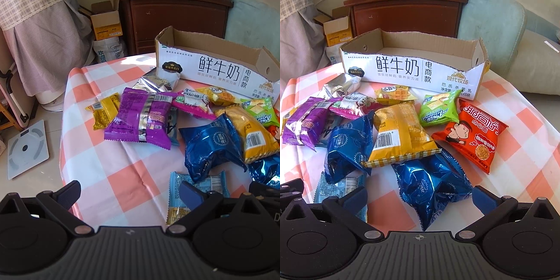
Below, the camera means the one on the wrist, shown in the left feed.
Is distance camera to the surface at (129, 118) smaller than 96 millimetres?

No.

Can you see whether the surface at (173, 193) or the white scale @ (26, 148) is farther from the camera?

It's the white scale @ (26, 148).

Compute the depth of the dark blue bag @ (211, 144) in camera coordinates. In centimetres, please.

Close to 16.7 centimetres.

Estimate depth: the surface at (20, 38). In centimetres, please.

Around 38.7 centimetres.

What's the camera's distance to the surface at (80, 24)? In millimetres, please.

524 millimetres from the camera.

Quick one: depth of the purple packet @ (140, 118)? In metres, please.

Somewhere near 0.205 metres.

